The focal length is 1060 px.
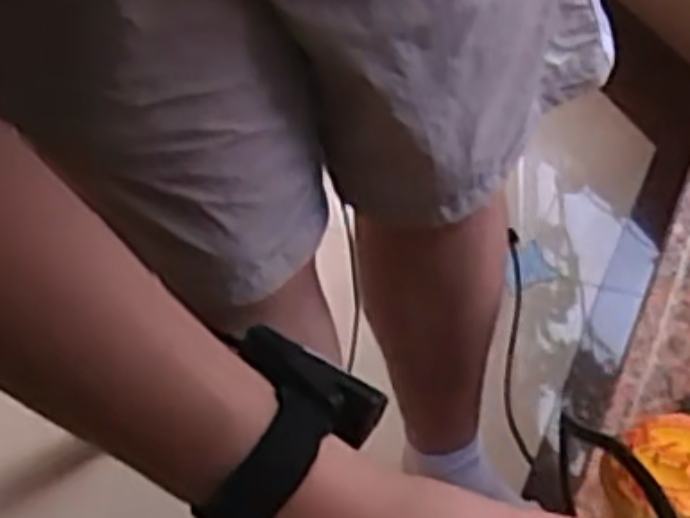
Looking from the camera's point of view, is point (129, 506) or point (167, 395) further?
point (129, 506)

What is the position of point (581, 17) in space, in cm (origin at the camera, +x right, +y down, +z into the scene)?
(16.1, -16.4, 71.3)

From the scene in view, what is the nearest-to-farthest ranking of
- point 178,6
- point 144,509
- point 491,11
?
1. point 178,6
2. point 491,11
3. point 144,509

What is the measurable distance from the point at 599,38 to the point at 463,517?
415 millimetres

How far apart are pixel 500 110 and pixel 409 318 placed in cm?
21.3

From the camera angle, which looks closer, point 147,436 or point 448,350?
point 147,436

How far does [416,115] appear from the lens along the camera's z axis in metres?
0.644

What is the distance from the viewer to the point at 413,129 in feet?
2.139

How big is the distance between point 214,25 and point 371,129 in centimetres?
13.8

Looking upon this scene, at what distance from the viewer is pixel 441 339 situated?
2.735 feet

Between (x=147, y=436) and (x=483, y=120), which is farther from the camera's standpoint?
(x=483, y=120)

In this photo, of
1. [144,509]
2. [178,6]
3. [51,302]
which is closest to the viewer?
[51,302]

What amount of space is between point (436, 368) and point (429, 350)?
0.019 metres

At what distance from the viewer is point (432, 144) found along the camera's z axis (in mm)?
663

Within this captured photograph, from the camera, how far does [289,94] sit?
0.645 meters

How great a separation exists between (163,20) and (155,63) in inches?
0.99

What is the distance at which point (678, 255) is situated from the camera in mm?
716

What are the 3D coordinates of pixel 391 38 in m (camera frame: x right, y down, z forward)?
(0.027, -0.125, 0.599)

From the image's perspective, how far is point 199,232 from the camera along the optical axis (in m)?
0.650

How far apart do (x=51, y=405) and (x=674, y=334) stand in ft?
1.364

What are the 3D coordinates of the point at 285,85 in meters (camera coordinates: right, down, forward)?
(-0.035, -0.105, 0.640)

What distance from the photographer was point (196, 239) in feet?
2.139

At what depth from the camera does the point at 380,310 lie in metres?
0.841
